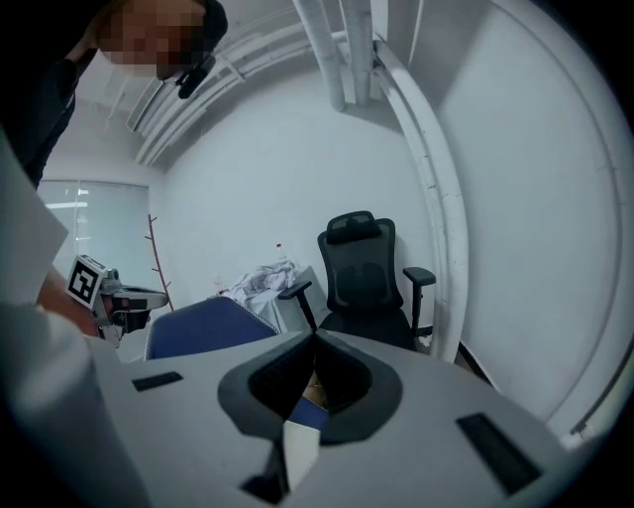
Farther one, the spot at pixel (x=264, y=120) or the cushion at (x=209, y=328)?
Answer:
The spot at pixel (x=264, y=120) is deeper.
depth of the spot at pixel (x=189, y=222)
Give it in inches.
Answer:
Its depth is about 58 inches.
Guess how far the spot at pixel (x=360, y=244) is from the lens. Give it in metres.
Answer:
About 0.93 metres.
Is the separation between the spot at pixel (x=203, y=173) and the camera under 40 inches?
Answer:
nope
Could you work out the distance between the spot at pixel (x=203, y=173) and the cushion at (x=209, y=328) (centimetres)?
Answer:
Somewhere around 178 centimetres.
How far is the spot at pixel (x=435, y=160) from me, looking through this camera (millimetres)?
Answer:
Somewhere near 467 millimetres.
